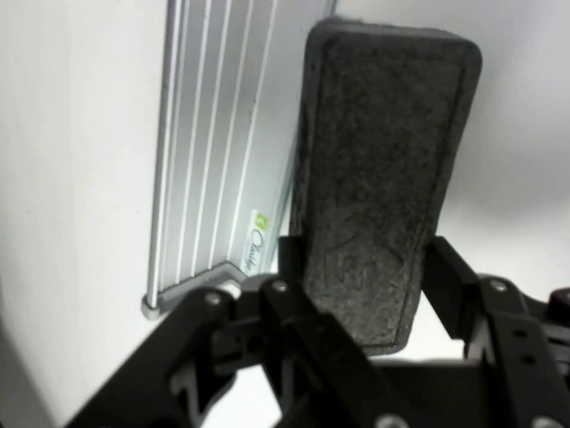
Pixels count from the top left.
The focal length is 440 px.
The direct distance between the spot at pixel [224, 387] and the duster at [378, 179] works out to 3.1 in.
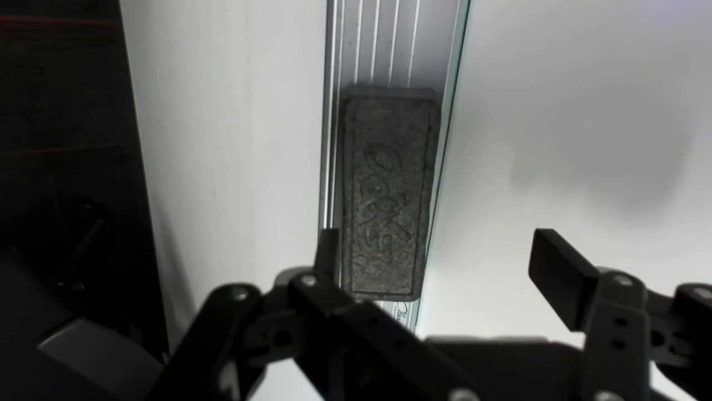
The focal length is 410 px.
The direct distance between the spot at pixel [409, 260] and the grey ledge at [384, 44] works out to 4.7 in.
